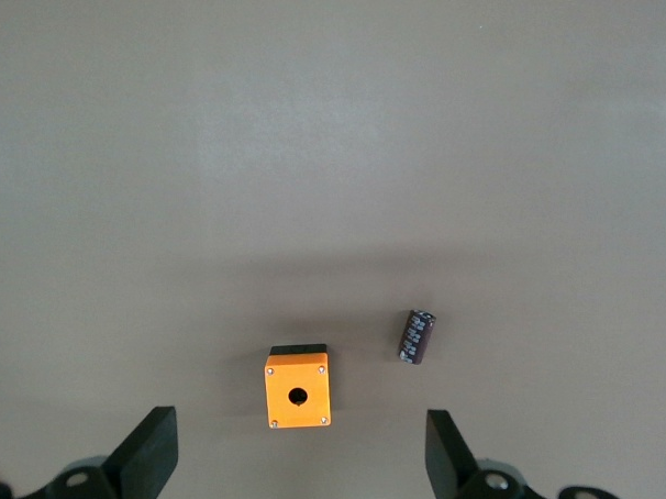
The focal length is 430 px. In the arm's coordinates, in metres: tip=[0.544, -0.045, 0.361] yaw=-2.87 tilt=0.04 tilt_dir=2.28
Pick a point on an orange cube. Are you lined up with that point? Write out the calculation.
Orange cube: pixel (299, 391)
Spot straight below the gripper: (316, 268)
Error right in the picture ≈ -0.023 m
Error up in the picture ≈ -0.142 m
Picture right, in the arm's axes = (cos(yaw), sin(yaw)) = (cos(-2.87), sin(-2.87)) = (-0.963, -0.268)
Picture up, in the arm's axes = (-sin(yaw), cos(yaw)) = (0.268, -0.963)
Move = error right * picture right + error up * picture up = -0.023 * (-0.963, -0.268) + (-0.142) * (0.268, -0.963) = (-0.016, 0.143) m
New position = tip + move = (0.544, -0.045) + (-0.016, 0.143) = (0.528, 0.098) m
Distance to move = sqrt((-0.016)^2 + 0.143^2) = 0.144 m
Lined up (within 0.02 m)? 0.144 >= 0.02, so no
